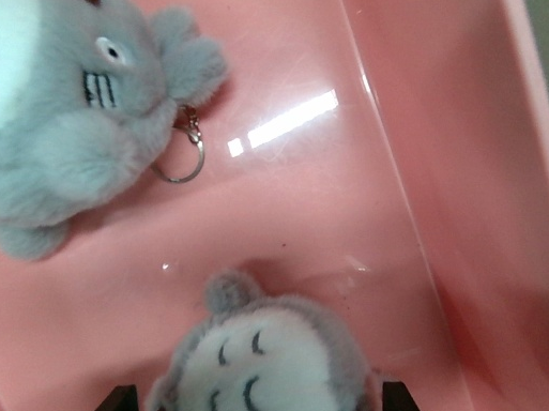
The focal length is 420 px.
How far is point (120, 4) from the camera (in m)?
0.141
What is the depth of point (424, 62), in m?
0.123
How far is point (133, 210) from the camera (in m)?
0.187
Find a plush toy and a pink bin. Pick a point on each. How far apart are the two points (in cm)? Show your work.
Plush toy: pixel (262, 407), depth ≈ 13.4 cm
Pink bin: pixel (384, 179), depth ≈ 18.1 cm
Gap across the image ≈ 9.6 cm
Depth gap = 18.1 - 13.4 = 4.7 cm
Total distance = √(gap across the image² + depth gap²) = √(9.6² + 4.7²) = 10.7 cm
